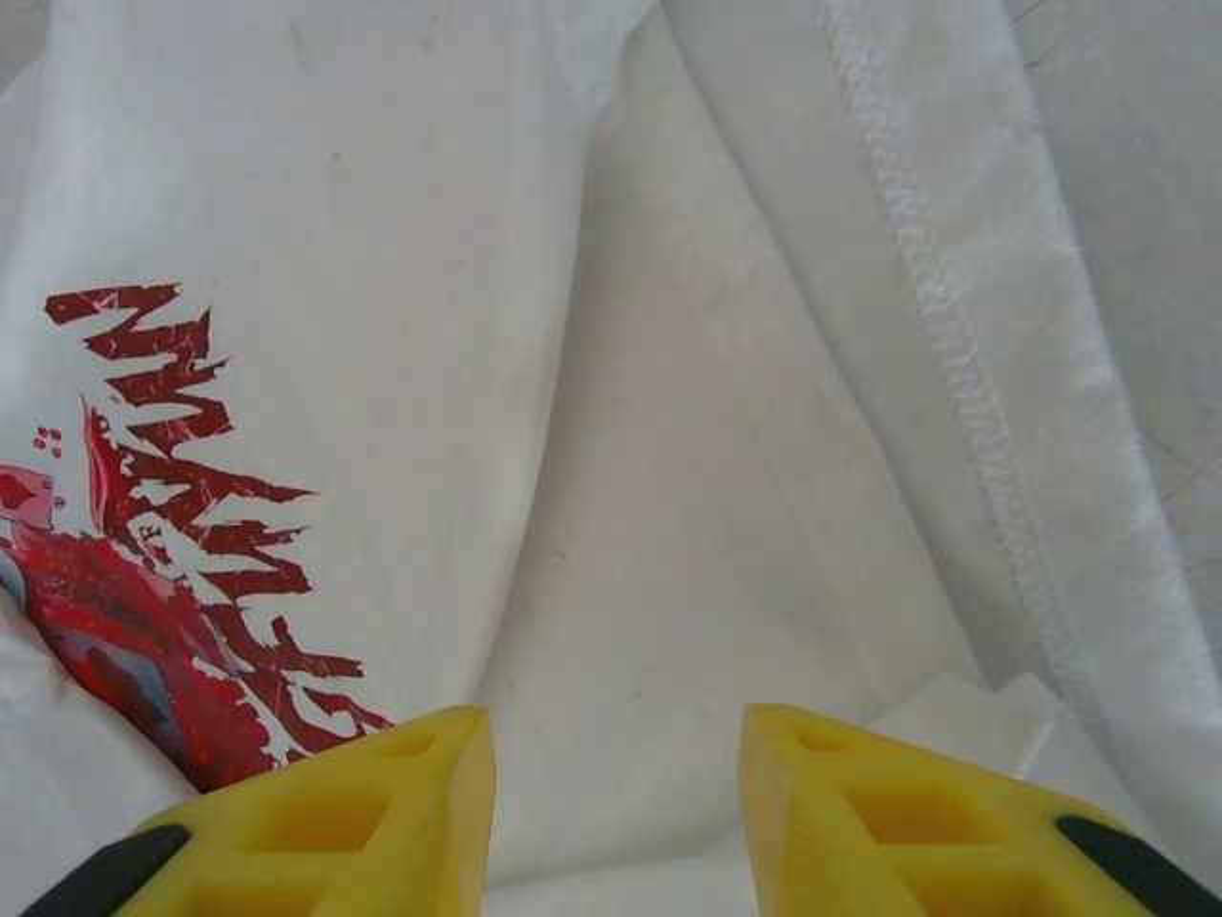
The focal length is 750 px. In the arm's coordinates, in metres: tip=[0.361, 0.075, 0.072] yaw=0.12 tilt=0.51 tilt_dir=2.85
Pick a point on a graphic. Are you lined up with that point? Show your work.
Graphic: pixel (174, 518)
Going straight down, the gripper lands at: (752, 570)
Gap right in the picture ≈ -0.182 m
Gap up in the picture ≈ -0.016 m (measured in the arm's xy plane; from this camera angle, the point appears above the landing spot)
Picture right, in the arm's axes = (cos(yaw), sin(yaw)) = (cos(0.12), sin(0.12)) = (0.993, 0.120)
Picture up, in the arm's axes = (-sin(yaw), cos(yaw)) = (-0.120, 0.993)
Move = gap right · picture right + gap up · picture up = -0.182 · (0.993, 0.120) + (-0.016) · (-0.120, 0.993) = (-0.179, -0.038) m
Target = tip + move = (0.361, 0.075) + (-0.179, -0.038) = (0.182, 0.037) m
Length of the move = √((-0.179)² + (-0.038)²) = 0.183 m
Lined up (within 0.02 m)? 0.183 ≥ 0.02, so no
